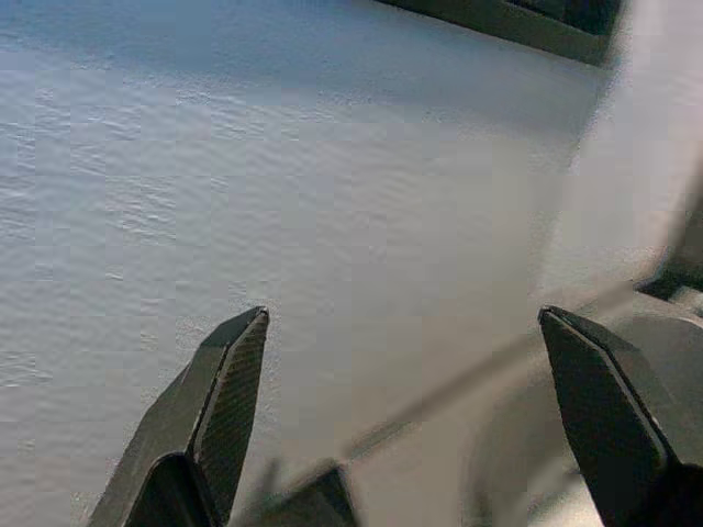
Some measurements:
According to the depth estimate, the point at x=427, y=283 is 37.7 cm from the camera.
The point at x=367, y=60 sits 25.6 cm from the camera.
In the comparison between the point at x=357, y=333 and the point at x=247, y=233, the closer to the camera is the point at x=247, y=233.
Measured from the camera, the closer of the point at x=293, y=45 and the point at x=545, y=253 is the point at x=293, y=45.
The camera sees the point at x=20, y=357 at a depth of 19.7 cm.
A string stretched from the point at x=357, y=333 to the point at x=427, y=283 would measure 7.8 cm.
